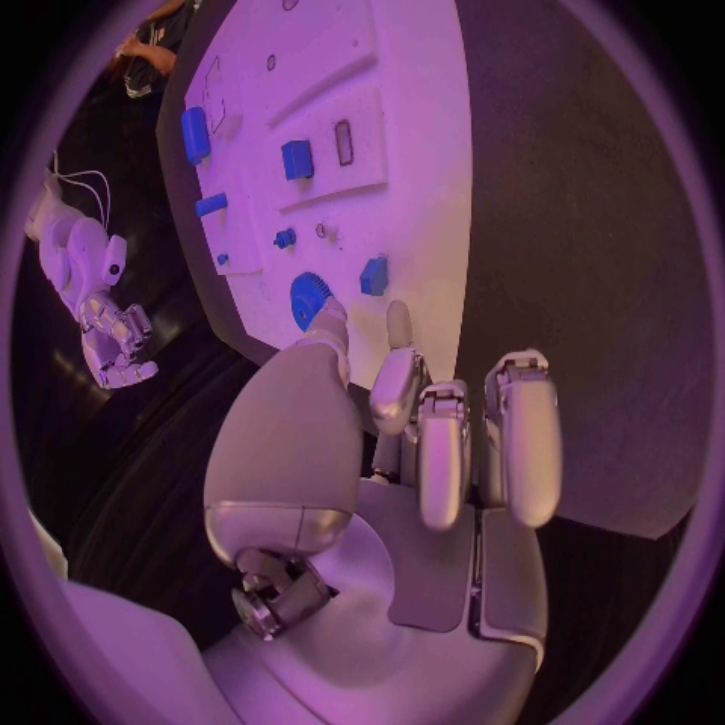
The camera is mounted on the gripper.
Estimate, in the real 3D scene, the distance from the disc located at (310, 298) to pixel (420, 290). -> 10.8 centimetres.
